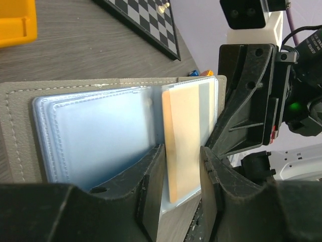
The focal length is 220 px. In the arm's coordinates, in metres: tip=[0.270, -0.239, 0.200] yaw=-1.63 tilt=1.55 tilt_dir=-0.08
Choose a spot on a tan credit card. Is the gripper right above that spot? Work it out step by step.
Tan credit card: pixel (185, 131)
Spot straight below the gripper: (174, 150)
Gap right in the image ≈ 0.003 m
Gap up in the image ≈ 0.015 m
Image right, in the arm's axes = (cos(yaw), sin(yaw)) = (cos(-1.63), sin(-1.63)) = (-0.059, -0.998)
Image up, in the arm's axes = (-sin(yaw), cos(yaw)) = (0.998, -0.059)
Move = gap right × image right + gap up × image up = 0.003 × (-0.059, -0.998) + 0.015 × (0.998, -0.059) = (0.015, -0.004) m
Target = tip + move = (0.270, -0.239) + (0.015, -0.004) = (0.285, -0.243) m
Length of the move = √(0.015² + (-0.004)²) = 0.016 m
Lined up (within 0.02 m)? 0.016 < 0.02, so yes
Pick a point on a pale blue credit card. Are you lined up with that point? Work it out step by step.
Pale blue credit card: pixel (97, 135)
Spot straight below the gripper: (174, 150)
Gap right in the image ≈ -0.055 m
Gap up in the image ≈ -0.015 m, after correcting for the viewing angle (in raw pixels, the point is above the landing spot)
Image right, in the arm's axes = (cos(yaw), sin(yaw)) = (cos(-1.63), sin(-1.63)) = (-0.059, -0.998)
Image up, in the arm's axes = (-sin(yaw), cos(yaw)) = (0.998, -0.059)
Move = gap right × image right + gap up × image up = -0.055 × (-0.059, -0.998) + (-0.015) × (0.998, -0.059) = (-0.012, 0.056) m
Target = tip + move = (0.270, -0.239) + (-0.012, 0.056) = (0.258, -0.183) m
Length of the move = √((-0.012)² + 0.056²) = 0.057 m
Lined up (within 0.02 m)? 0.057 ≥ 0.02, so no
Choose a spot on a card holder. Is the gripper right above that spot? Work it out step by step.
Card holder: pixel (12, 131)
Spot straight below the gripper: (174, 150)
Gap right in the image ≈ -0.087 m
Gap up in the image ≈ -0.027 m, after correcting for the viewing angle (in raw pixels, the point is above the landing spot)
Image right, in the arm's axes = (cos(yaw), sin(yaw)) = (cos(-1.63), sin(-1.63)) = (-0.059, -0.998)
Image up, in the arm's axes = (-sin(yaw), cos(yaw)) = (0.998, -0.059)
Move = gap right × image right + gap up × image up = -0.087 × (-0.059, -0.998) + (-0.027) × (0.998, -0.059) = (-0.022, 0.088) m
Target = tip + move = (0.270, -0.239) + (-0.022, 0.088) = (0.248, -0.151) m
Length of the move = √((-0.022)² + 0.088²) = 0.091 m
Lined up (within 0.02 m)? 0.091 ≥ 0.02, so no
